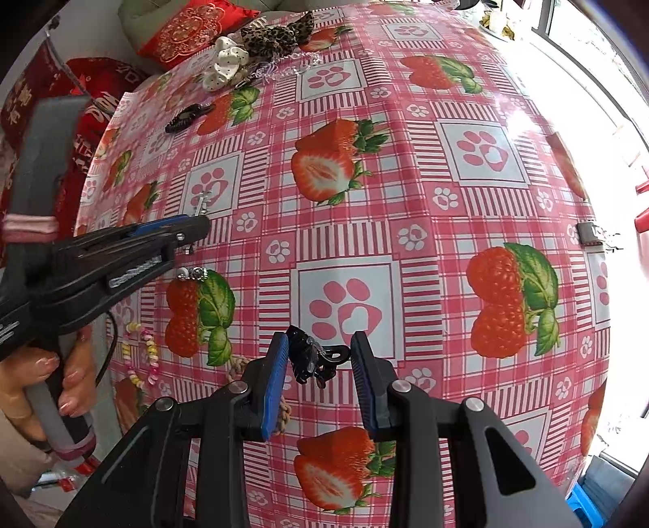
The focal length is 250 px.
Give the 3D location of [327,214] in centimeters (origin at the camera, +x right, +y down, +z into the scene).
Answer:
(0.7, -4.6, 17.8)

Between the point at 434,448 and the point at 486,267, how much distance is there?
0.14 metres

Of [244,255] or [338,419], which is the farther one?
[244,255]

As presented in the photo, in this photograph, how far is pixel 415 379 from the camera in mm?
142

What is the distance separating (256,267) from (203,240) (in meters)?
0.07

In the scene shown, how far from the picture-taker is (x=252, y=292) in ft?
0.60

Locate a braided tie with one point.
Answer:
[239,365]

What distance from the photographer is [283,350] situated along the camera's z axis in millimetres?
101

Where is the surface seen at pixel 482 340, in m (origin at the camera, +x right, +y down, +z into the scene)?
(0.107, 0.041, 0.134)

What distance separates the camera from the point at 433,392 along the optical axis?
0.14m

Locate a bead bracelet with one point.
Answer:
(142, 358)

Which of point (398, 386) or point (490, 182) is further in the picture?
point (490, 182)

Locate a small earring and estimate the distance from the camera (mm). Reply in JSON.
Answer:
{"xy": [192, 274], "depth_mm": 201}

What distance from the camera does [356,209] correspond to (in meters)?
0.17

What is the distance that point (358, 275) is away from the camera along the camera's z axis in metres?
0.16

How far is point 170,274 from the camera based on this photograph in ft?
0.70

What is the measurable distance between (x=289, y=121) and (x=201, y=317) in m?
0.20

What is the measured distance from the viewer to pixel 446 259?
0.15 meters

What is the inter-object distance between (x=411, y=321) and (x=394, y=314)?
0.01m

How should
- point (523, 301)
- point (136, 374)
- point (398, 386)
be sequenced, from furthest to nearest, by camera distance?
point (136, 374), point (523, 301), point (398, 386)
